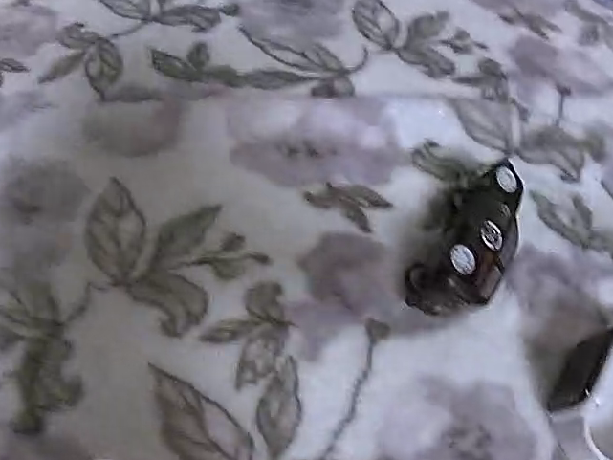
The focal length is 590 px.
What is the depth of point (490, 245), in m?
0.22
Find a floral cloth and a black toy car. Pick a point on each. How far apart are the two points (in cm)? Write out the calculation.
Floral cloth: pixel (89, 154), depth ≈ 24.5 cm
Black toy car: pixel (477, 245), depth ≈ 21.4 cm
Offset in the image plane ≈ 17.3 cm
Depth offset = 24.5 - 21.4 = 3.1 cm
Distance = √(offset in the image plane² + depth offset²) = √(17.3² + 3.1²) = 17.6 cm
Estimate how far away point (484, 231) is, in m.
0.22
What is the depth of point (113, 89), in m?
0.26
